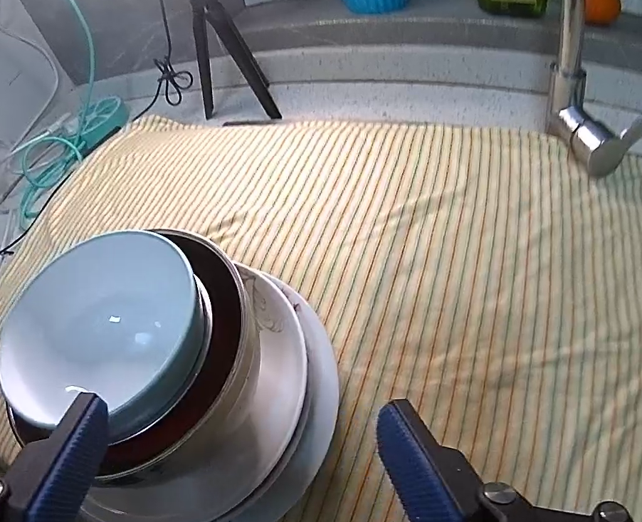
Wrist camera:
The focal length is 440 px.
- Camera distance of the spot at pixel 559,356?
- Approximately 24.9 cm
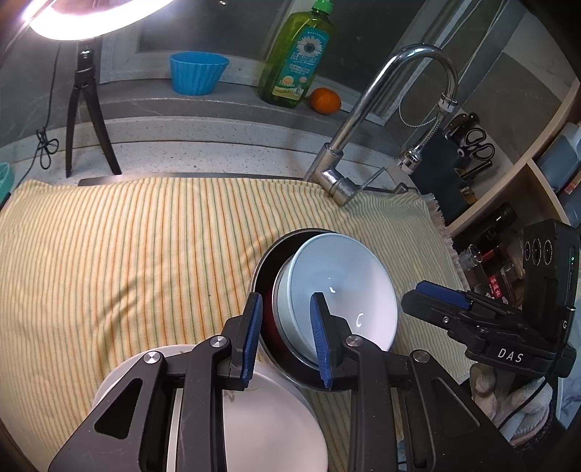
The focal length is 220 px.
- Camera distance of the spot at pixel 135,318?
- Approximately 16.5 cm
